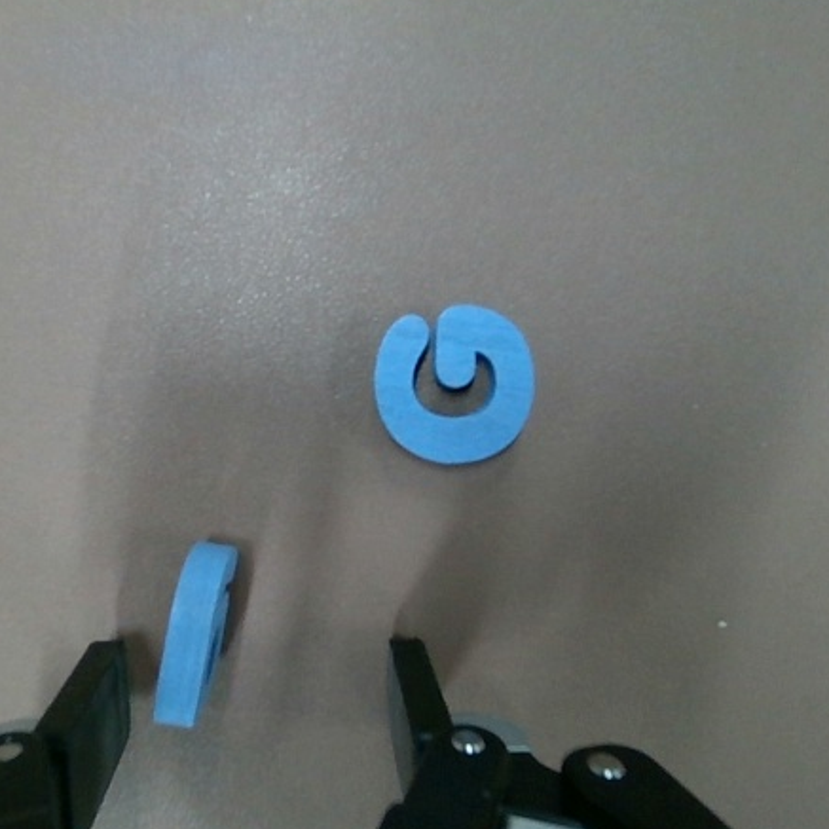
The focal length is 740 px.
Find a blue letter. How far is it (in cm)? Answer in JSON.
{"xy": [198, 634], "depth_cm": 13.5}
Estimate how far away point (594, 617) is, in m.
0.151
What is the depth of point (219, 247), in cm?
15.4
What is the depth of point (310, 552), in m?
0.155
